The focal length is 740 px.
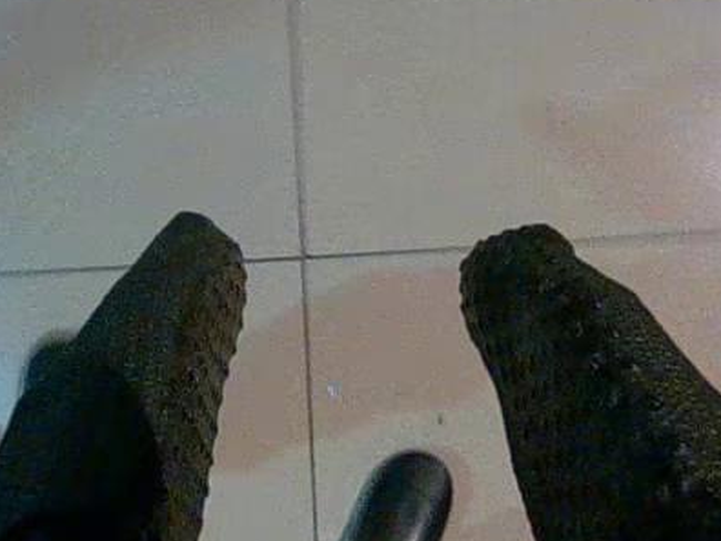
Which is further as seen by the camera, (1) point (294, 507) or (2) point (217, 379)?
(1) point (294, 507)

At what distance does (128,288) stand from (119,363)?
0.55 inches

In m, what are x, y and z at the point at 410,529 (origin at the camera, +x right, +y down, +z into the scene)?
(0.038, 0.204, 0.611)

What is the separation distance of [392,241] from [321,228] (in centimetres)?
6.7

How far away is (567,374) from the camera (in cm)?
7.8

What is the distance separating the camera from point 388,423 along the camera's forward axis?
2.200 feet

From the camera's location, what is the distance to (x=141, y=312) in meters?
0.074

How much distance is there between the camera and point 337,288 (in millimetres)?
687

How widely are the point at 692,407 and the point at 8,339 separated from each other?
73.5 cm

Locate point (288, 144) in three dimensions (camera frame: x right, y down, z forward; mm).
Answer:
(-68, -119, 685)

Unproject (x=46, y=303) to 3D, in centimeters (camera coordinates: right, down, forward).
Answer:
(-30.3, 3.2, 70.0)

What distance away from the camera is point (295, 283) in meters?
0.692

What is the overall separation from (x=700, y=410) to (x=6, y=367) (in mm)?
737

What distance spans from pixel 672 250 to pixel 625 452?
0.636m

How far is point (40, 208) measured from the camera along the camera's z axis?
2.323 feet

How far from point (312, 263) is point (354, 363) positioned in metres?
0.099

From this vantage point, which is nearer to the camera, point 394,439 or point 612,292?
point 612,292

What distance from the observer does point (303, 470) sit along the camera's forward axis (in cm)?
67.4

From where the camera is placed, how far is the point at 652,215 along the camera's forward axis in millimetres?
657

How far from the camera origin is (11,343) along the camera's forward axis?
702 millimetres

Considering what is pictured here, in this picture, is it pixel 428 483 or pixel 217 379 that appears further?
pixel 428 483
